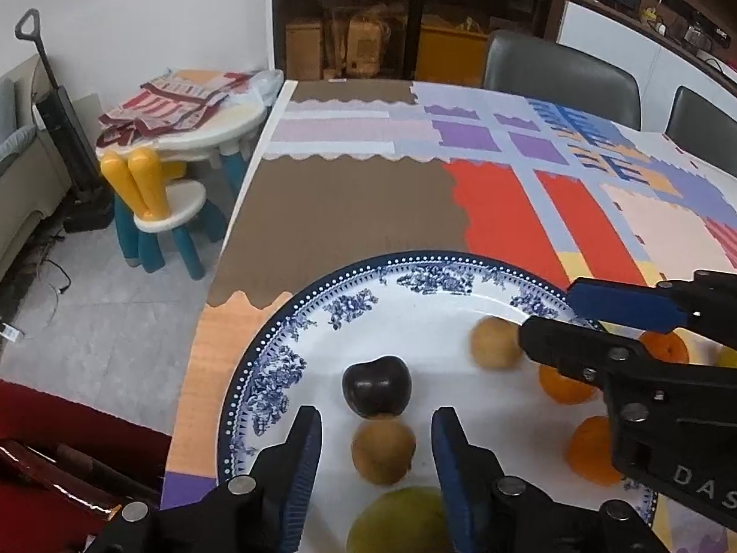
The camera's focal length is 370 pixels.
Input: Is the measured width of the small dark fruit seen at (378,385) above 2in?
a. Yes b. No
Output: b.
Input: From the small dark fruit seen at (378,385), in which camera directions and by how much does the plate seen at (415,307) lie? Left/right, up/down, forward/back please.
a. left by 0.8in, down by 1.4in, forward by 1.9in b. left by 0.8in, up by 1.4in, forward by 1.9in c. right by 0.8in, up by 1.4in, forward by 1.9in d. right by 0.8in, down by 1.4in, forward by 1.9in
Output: c.
